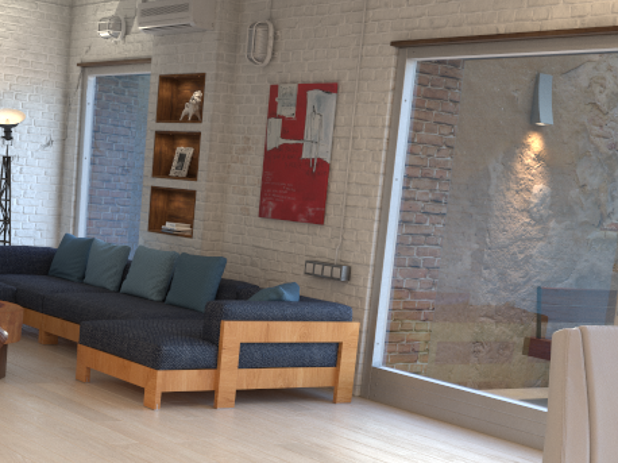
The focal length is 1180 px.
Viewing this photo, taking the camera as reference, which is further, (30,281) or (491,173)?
(30,281)

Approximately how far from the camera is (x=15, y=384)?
7.16 metres

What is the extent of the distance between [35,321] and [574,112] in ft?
14.4

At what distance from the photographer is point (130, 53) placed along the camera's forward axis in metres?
10.5

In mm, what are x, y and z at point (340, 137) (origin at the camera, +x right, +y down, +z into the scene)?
(207, -623, 8208)

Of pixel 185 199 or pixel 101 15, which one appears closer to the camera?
pixel 185 199

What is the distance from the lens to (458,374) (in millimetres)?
7338

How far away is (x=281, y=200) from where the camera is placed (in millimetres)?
8628

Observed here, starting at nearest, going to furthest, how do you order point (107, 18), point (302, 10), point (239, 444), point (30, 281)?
point (239, 444) → point (302, 10) → point (30, 281) → point (107, 18)

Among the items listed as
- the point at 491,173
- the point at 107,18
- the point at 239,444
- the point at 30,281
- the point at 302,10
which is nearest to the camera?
the point at 239,444

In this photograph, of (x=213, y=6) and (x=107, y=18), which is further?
(x=107, y=18)

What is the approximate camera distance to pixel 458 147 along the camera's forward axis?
748 centimetres

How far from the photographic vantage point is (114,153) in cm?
1083

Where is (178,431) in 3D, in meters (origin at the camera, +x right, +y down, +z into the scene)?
(-0.70, 1.07, 6.25)

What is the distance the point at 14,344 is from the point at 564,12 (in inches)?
180

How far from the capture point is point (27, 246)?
10.2 meters

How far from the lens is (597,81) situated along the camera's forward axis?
6.71 meters

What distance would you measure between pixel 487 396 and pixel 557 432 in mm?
3529

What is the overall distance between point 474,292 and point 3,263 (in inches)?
178

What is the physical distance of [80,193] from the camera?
11.2m

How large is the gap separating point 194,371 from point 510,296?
1.91 m

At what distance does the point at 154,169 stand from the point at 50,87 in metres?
2.08

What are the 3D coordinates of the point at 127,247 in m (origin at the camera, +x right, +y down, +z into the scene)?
(-1.46, 0.13, 9.47)
